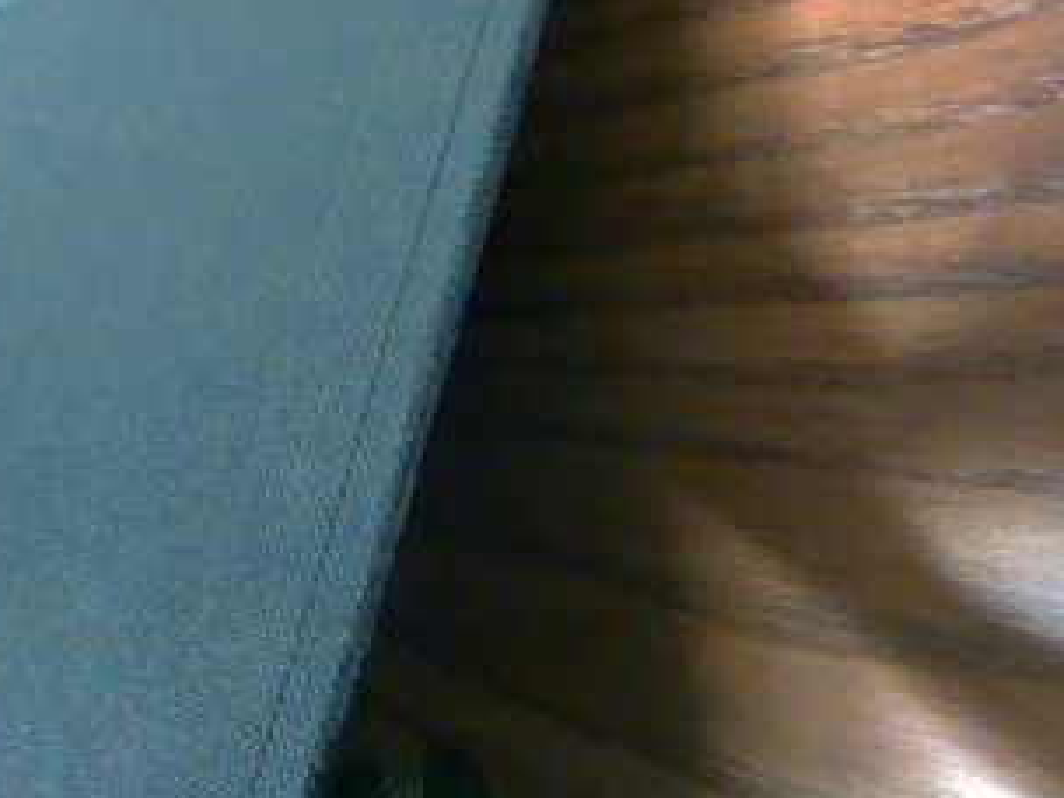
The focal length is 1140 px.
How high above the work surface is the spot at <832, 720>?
Approximately 0 millimetres.
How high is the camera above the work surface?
Approximately 96 millimetres.
